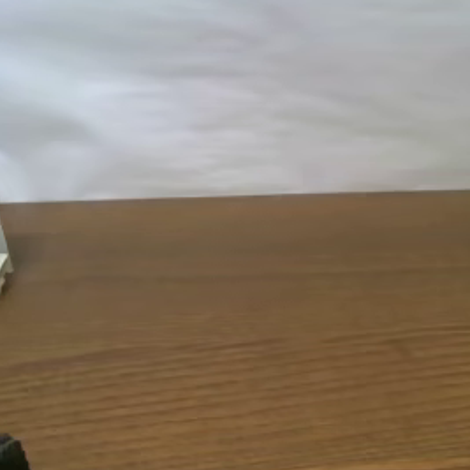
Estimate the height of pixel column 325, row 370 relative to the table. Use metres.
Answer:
Its height is 0.000 m.
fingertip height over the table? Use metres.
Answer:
The tips are 0.174 m up.
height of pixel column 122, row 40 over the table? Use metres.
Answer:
It's 0.158 m up.
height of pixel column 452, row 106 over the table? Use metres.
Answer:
It's 0.097 m up.
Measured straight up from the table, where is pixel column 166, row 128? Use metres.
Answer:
Its height is 0.076 m.
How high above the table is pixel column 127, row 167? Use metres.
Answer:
Its height is 0.035 m.
